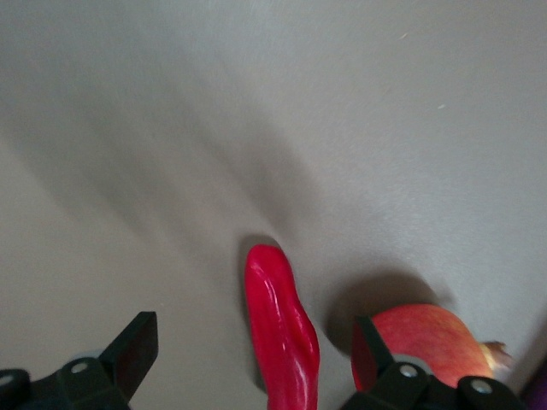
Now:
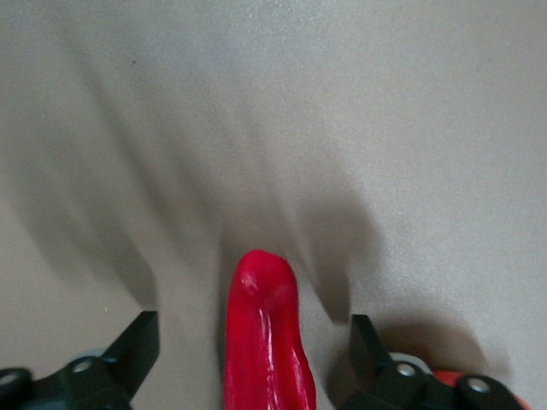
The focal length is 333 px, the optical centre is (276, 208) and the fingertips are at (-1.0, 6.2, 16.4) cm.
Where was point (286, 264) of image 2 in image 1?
[279, 251]
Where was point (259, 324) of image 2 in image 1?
[267, 293]
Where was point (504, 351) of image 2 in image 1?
[446, 285]
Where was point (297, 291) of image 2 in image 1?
[291, 267]
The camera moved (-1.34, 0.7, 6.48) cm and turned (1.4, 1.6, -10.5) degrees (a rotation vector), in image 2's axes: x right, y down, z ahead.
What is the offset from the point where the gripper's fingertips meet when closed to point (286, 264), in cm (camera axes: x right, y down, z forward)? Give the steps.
Same point in image 1: (279, 251)
Lens distortion: small
Without the rotation = (279, 251) rotated by (-1.4, -1.6, 10.5) degrees = (261, 258)
Shift in x = 261 - 286 = -25 px
Pixels from centre = 261 - 276 = -15 px
Depth = (focal length × move right - pixels from centre × move ahead) / shift = (333 × (-1.34) - (-15) × 6.48) / (-25) = (-446.22 - (-97.2)) / (-25) = -349.02 / (-25) = 14.0 cm
Right of the camera = (x - centre x) × depth / focal length = (286 - 276) × 14.0 / 333 = 0.4 cm
Down from the camera = (y - centre y) × depth / focal length = (264 - 208) × 14.0 / 333 = 2.4 cm
From the fingertips = (right, down, depth) - fingertips = (0.4, 2.4, 14.0) - (-1.0, 6.2, 16.4) = (1.4, -3.8, -2.4) cm
Between the fingers? no
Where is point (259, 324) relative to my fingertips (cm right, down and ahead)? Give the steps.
Same point in image 1: (267, 293)
Lens distortion: small
Without the rotation = (267, 293) rotated by (-1.4, -1.6, 10.5) degrees = (241, 298)
Shift in y = 298 - 324 = -26 px
Pixels from centre = 298 - 208 = 90 px
Depth = (focal length × move down - pixels from centre × move ahead) / shift = (333 × 0.7 - 90 × 6.48) / (-26) = (233.1 - 583.2) / (-26) = -350.1 / (-26) = 13.5 cm
Right of the camera = (x - centre x) × depth / focal length = (259 - 276) × 13.5 / 333 = -0.7 cm
Down from the camera = (y - centre y) × depth / focal length = (324 - 208) × 13.5 / 333 = 4.7 cm
From the fingertips = (right, down, depth) - fingertips = (-0.7, 4.7, 13.5) - (-1.0, 6.2, 16.4) = (0.3, -1.5, -2.9) cm
Between the fingers? maybe
